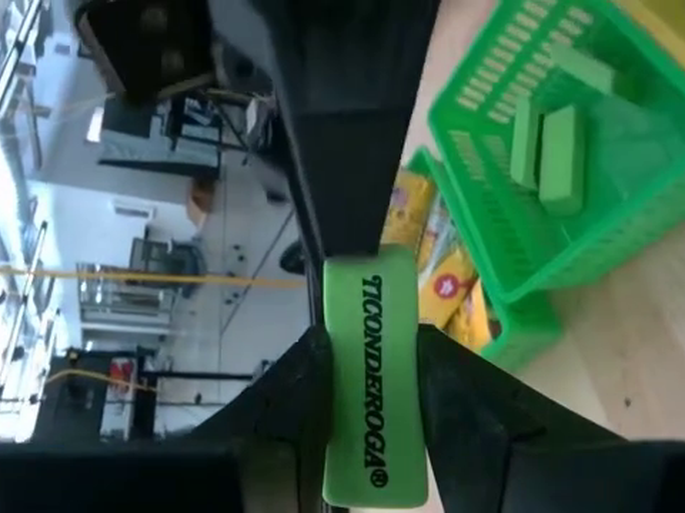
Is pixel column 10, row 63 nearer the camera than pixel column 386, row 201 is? No
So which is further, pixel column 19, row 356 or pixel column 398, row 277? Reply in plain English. pixel column 19, row 356
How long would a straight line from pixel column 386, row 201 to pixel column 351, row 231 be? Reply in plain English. Approximately 10 millimeters.
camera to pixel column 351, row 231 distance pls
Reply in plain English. Estimated at 100 millimeters.
